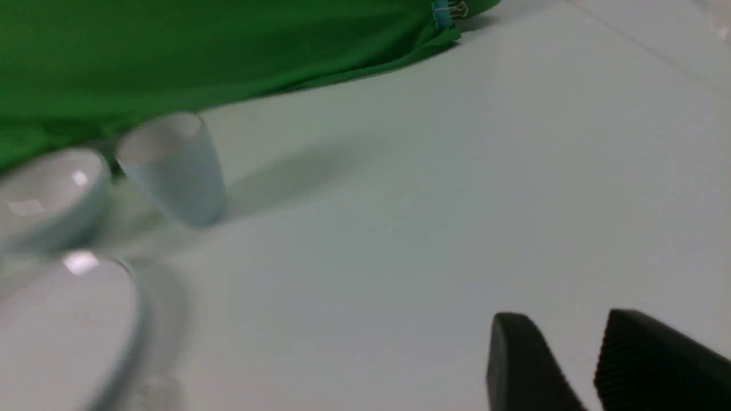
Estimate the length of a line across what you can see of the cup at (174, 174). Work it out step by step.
True size: about 6.4 cm
Endpoints: (142, 188), (218, 157)
Size in the image = sqrt((218 - 142)^2 + (188 - 157)^2) = 82 px
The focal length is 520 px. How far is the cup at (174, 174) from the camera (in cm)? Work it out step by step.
Distance = focal length * true size / size in the image = 520 * 6.4 / 82 = 40.6 cm
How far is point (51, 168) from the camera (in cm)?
50.7
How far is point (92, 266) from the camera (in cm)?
41.1
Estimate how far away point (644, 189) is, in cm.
33.1
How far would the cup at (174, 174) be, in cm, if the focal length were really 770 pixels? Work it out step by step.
Distance = focal length * true size / size in the image = 770 * 6.4 / 82 = 60.1 cm
